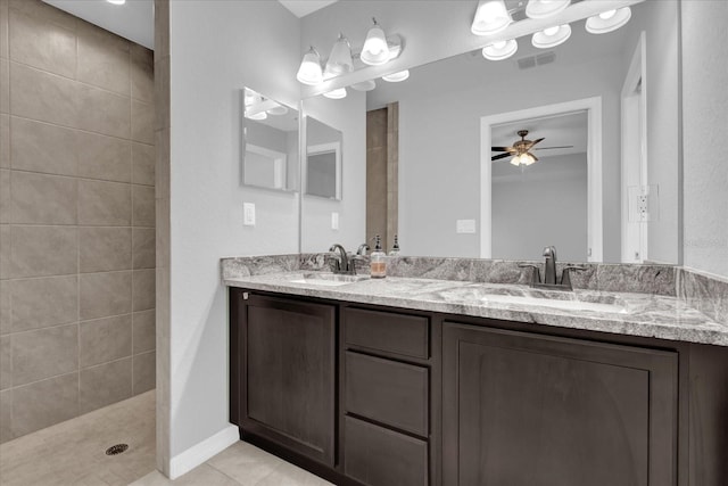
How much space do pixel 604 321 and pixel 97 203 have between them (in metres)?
2.68

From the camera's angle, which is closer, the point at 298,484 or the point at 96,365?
the point at 298,484

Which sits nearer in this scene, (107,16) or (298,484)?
(298,484)

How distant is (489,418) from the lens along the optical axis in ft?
3.61

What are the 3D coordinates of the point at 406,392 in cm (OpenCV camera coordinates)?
(15, 53, 125)

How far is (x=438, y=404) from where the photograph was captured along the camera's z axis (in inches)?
47.1

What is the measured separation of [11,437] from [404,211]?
2413mm

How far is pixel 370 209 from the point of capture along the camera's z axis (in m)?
2.10

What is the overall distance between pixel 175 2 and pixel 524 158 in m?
1.75

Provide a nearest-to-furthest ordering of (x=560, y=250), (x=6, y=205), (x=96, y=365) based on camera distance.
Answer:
1. (x=560, y=250)
2. (x=6, y=205)
3. (x=96, y=365)

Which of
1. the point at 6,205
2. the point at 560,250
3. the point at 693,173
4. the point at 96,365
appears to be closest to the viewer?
the point at 693,173

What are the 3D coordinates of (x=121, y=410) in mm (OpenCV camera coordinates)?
(-1534, 1056, 2227)

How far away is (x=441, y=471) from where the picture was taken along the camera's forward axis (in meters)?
1.19

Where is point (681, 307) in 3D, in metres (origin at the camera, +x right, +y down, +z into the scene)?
(0.97, 0.20, 1.08)

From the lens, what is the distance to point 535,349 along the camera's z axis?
103 cm

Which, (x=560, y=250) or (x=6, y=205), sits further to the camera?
(x=6, y=205)

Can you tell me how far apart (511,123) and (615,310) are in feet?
3.15

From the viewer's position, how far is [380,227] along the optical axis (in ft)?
6.77

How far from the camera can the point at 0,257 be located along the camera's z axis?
1.84 metres

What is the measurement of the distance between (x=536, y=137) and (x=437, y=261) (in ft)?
2.44

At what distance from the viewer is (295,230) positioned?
2.29 meters

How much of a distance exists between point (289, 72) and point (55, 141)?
141cm

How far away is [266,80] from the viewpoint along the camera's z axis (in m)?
2.10
